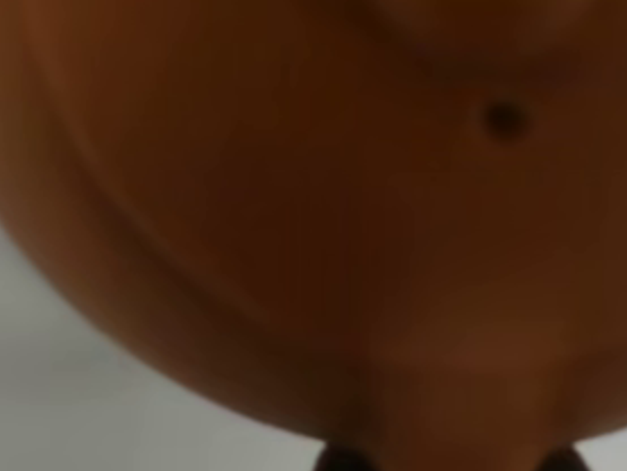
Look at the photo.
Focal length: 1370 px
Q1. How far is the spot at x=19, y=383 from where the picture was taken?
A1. 16.8 centimetres.

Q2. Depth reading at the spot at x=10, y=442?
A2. 17.0 centimetres.

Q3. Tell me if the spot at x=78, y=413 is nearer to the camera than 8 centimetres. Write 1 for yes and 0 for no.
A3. 0

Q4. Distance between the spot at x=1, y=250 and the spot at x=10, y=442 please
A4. 2.4 centimetres.

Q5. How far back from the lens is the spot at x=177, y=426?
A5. 16.8 centimetres.

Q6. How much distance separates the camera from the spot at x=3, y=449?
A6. 17.0 centimetres.

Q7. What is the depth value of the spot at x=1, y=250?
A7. 16.2 centimetres.

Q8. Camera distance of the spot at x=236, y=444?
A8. 16.8 centimetres.

